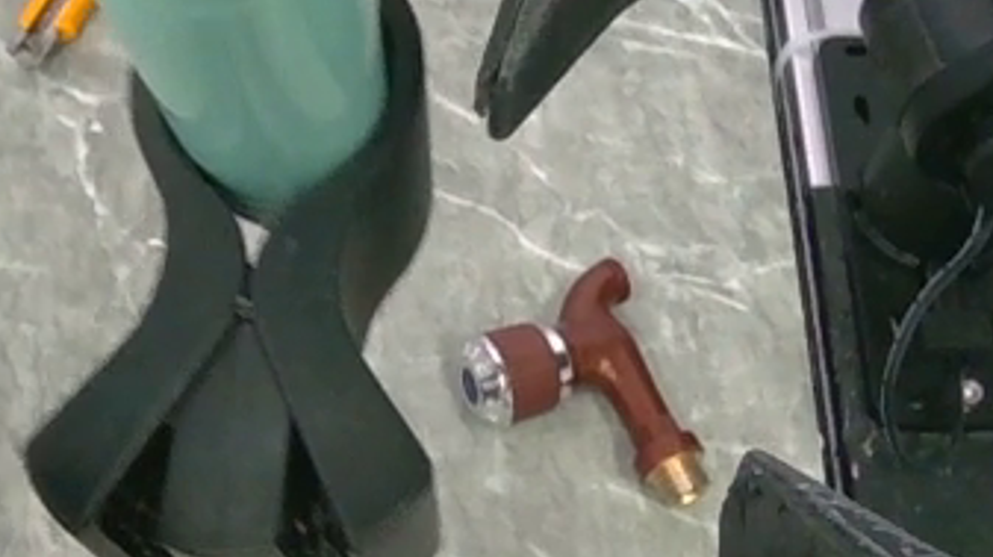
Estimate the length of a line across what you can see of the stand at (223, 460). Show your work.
True size ≈ 4.9 cm
Edge pixels: (37, 490), (410, 431)
Apparent size = √((410 - 37)² + (490 - 431)²) = 378 px
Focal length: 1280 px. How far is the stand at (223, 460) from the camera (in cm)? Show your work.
Depth = focal length × true size / apparent size = 1280 × 4.9 / 378 = 16.6 cm
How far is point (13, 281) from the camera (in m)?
0.552
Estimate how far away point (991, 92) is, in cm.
42.3
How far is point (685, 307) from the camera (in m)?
0.540
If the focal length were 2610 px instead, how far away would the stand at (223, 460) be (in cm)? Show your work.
Depth = focal length × true size / apparent size = 2610 × 4.9 / 378 = 33.8 cm
